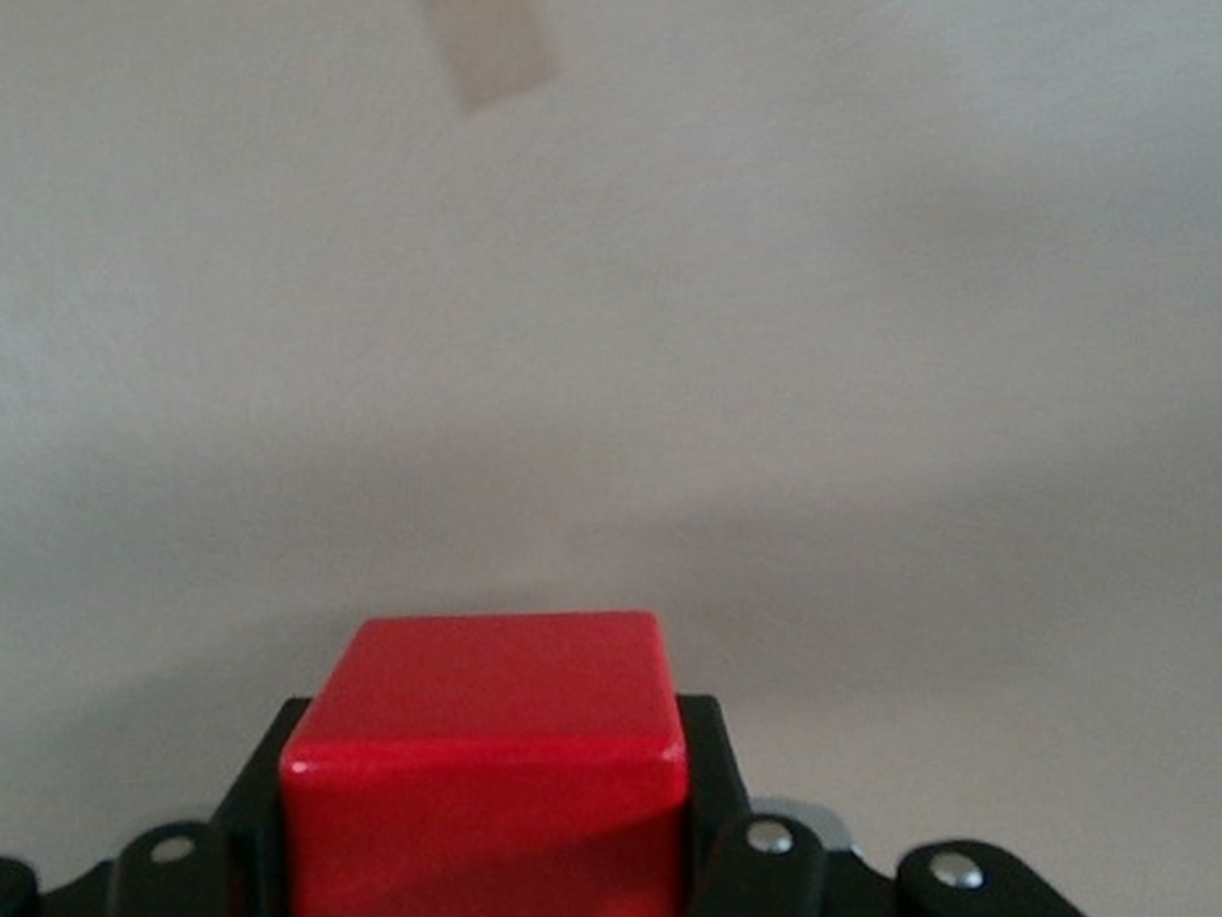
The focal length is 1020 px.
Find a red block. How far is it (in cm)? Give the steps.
Position in the image: (485, 770)
Edges: (283, 797), (683, 797)
Size in pixels = 683 - 283 = 400 px
Physical size ≈ 4.9 cm
Depth = focal length × physical size / size in pixels = 1020 × 4.9 / 400 = 12.5 cm
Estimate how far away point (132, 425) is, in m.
0.230
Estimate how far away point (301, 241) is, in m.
0.227
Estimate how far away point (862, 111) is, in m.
0.226
